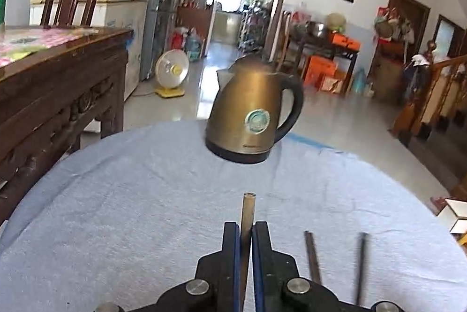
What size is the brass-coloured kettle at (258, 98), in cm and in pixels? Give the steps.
Actual span ≈ 21.2 cm
Endpoints: (244, 163), (266, 63)
Apparent span = sqrt((266 - 244)^2 + (163 - 63)^2) = 102 px
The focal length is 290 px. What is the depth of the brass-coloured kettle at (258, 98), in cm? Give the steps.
Depth = focal length * actual span / apparent span = 290 * 21.2 / 102 = 60.3 cm
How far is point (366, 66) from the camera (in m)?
4.574
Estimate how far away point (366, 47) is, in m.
4.412
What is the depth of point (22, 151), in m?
0.371
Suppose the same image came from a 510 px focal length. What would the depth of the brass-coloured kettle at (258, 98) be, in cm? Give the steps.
Depth = focal length * actual span / apparent span = 510 * 21.2 / 102 = 106.0 cm
